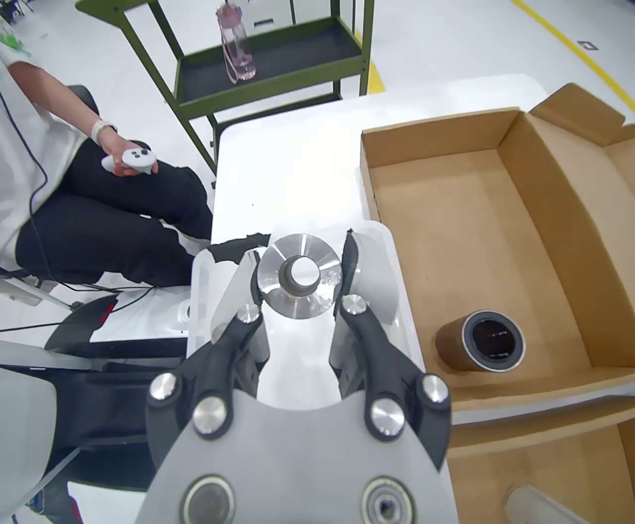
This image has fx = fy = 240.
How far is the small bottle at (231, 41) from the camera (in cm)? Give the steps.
Physical span ≈ 8.6 cm
Endpoints: (222, 44), (247, 38)
Span in pixels = √((247 − 222)² + (44 − 38)²) = 26 px
Depth = focal length × physical span ÷ span in pixels = 240 × 8.6 ÷ 26 = 79.4 cm
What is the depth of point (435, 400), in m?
0.064
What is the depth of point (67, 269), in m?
0.511
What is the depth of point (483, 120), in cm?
29.5
